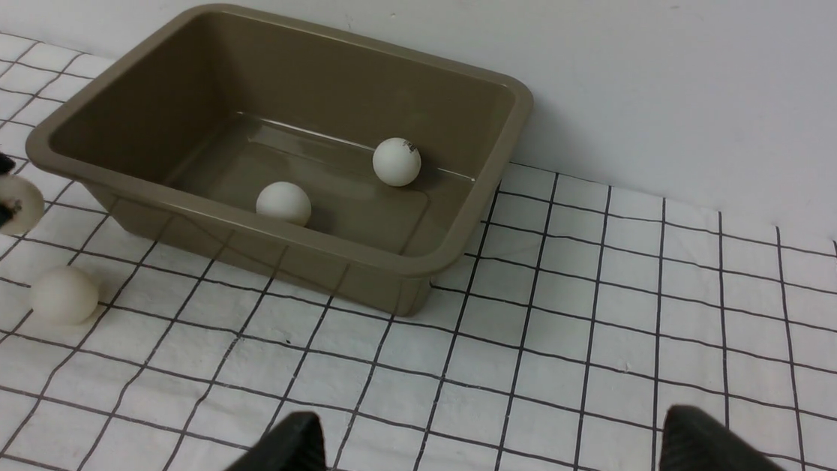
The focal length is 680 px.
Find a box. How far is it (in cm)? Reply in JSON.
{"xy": [256, 98], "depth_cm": 62.2}
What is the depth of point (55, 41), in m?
0.69
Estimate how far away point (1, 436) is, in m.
0.41
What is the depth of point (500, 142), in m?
0.49
